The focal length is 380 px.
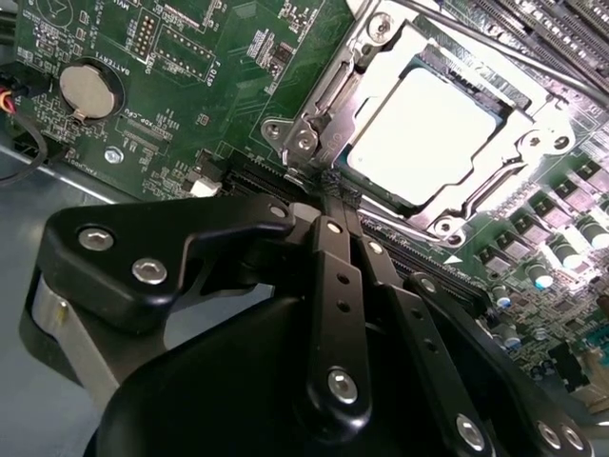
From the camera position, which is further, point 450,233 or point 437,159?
point 450,233

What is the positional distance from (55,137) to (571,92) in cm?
19.9

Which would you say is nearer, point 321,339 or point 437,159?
point 321,339

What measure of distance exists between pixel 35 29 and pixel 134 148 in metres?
0.05

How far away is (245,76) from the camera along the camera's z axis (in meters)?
0.14

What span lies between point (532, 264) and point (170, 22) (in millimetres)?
182

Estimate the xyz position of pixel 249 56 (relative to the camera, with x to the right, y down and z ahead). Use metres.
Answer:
(-0.019, -0.060, 0.133)

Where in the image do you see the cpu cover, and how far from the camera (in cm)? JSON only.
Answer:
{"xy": [533, 143], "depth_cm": 13.7}

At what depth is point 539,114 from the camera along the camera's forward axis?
13.4 cm

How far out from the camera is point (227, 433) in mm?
56

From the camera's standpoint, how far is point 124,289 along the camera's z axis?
0.07 meters

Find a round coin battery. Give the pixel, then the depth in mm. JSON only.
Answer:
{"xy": [87, 89], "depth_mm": 138}

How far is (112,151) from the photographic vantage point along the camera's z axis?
15.8cm

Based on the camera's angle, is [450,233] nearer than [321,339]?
No

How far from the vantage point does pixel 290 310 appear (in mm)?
86

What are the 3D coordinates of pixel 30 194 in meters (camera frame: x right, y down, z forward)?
(-0.114, -0.013, 0.157)

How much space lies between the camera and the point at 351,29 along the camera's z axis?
0.12m

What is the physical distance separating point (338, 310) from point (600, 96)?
0.13 meters

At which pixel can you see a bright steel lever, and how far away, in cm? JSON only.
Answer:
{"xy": [329, 90], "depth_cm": 13.2}

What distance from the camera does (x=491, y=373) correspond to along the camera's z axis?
8.9cm
